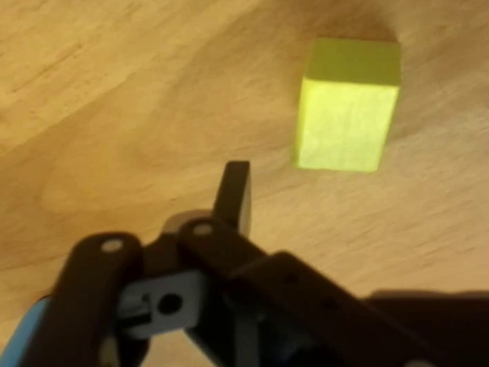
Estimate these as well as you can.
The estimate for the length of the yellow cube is 0.043 metres.
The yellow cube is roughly 0.029 metres across.
